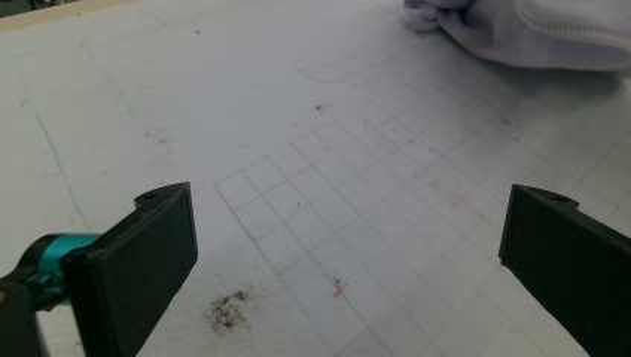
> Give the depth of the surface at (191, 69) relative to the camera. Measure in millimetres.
270 mm
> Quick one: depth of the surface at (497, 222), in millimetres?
194 mm
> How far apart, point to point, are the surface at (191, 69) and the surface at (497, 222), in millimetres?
256 mm
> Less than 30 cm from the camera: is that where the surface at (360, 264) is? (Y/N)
Y
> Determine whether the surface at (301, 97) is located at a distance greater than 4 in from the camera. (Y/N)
Y
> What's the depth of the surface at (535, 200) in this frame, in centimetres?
8.6 cm
